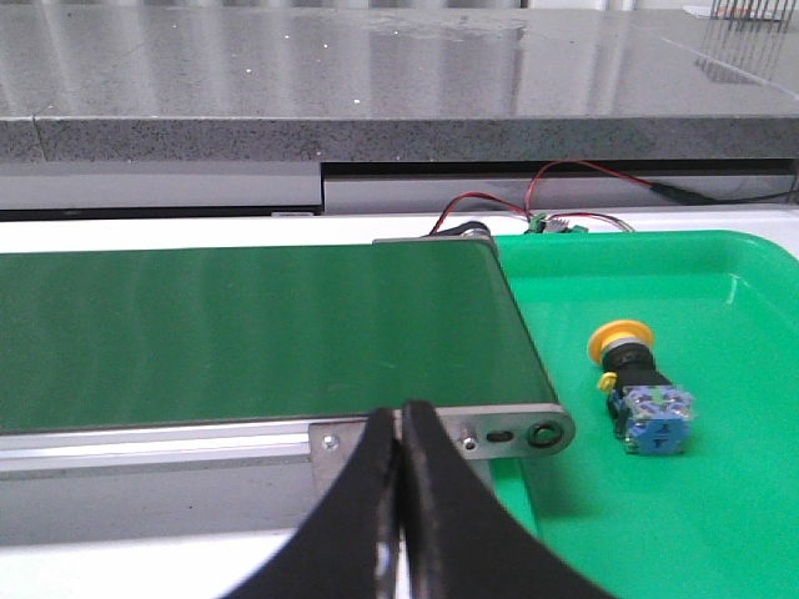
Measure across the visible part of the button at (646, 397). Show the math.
Real size ≈ 8.5 cm
Edge pixels: (621, 320), (666, 455)
Apparent size = √((666 − 621)² + (455 − 320)²) = 142 px
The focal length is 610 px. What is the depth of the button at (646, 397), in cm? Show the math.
Distance = focal length × real size ÷ apparent size = 610 × 8.5 ÷ 142 = 36.5 cm
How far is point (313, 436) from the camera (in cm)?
26.2
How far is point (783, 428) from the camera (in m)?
0.349
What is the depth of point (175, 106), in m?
0.534
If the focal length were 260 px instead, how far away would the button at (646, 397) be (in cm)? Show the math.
Distance = focal length × real size ÷ apparent size = 260 × 8.5 ÷ 142 = 15.6 cm
